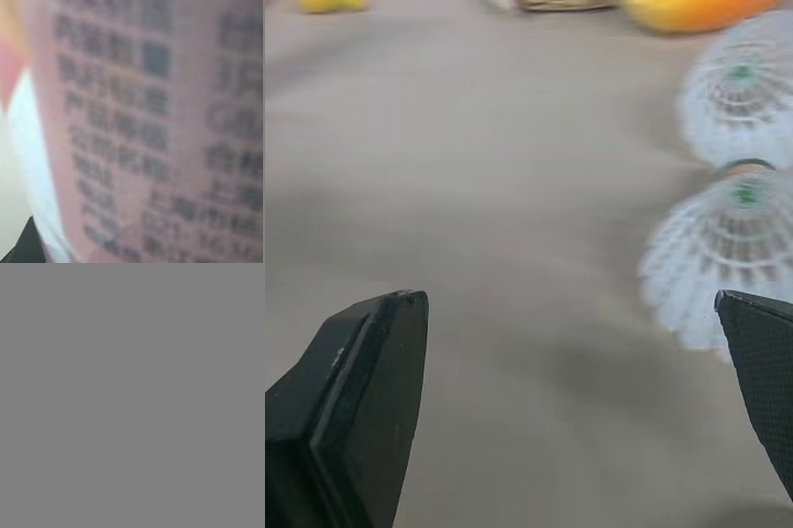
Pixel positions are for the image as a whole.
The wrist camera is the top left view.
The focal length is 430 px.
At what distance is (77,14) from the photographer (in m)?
0.044

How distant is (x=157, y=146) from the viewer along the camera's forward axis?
0.148 ft

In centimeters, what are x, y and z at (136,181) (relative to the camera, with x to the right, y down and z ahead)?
(0.1, 0.6, 4.8)

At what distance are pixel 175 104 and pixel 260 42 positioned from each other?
1.0 cm

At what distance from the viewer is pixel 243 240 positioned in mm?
45

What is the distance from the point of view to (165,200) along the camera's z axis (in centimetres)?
4.7

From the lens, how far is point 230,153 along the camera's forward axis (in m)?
0.043

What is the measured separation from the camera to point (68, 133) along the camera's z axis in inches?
1.98

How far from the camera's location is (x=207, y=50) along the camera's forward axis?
4.1 cm

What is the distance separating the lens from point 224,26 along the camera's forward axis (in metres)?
0.039

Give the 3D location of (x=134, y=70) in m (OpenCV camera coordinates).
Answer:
(0.000, -0.006, 0.044)

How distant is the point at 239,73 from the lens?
0.132ft

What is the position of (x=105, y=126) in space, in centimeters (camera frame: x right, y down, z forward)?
(-0.3, 0.0, 4.7)
